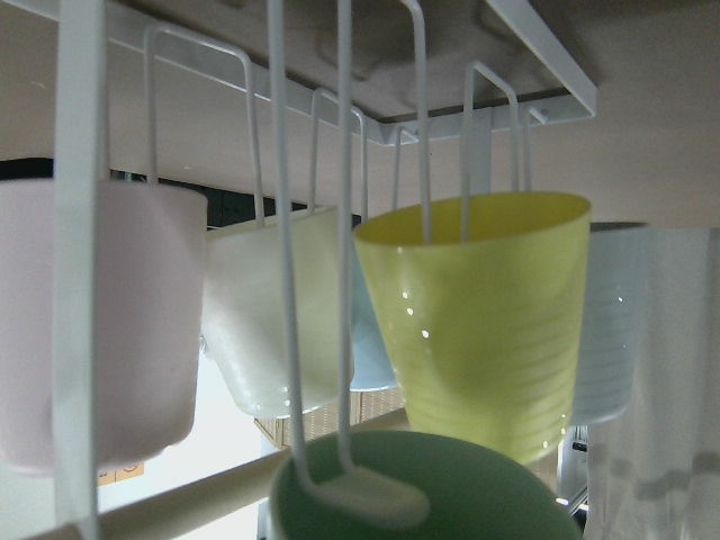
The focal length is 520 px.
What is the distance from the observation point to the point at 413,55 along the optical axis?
237mm

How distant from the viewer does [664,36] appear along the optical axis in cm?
20.7

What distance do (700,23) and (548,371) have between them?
0.476 feet

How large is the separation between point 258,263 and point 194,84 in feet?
0.448

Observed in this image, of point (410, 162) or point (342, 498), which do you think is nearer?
point (342, 498)

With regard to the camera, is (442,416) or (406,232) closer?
(442,416)

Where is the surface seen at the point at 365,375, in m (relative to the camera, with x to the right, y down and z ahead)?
(0.002, 0.054, 0.276)

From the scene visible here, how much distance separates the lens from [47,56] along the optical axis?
25.0 cm

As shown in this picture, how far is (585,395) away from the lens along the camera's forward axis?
210 millimetres

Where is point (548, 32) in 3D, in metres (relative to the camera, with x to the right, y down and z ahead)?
(0.073, -0.093, 0.202)

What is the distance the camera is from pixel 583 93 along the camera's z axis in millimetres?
245

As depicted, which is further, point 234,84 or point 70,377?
point 234,84

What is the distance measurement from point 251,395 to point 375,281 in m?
0.091

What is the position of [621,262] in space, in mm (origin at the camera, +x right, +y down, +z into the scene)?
(100, -4, 201)

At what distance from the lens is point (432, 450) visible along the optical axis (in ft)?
0.566

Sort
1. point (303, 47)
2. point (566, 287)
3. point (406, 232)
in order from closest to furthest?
point (566, 287) → point (406, 232) → point (303, 47)

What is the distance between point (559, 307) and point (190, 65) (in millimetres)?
181

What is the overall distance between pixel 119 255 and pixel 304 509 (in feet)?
0.301

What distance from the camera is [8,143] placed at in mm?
420

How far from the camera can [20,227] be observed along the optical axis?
0.142 m

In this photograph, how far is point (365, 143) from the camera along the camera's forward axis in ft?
1.051

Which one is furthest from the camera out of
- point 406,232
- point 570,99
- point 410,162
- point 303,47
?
point 410,162

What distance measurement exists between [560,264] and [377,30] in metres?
0.124
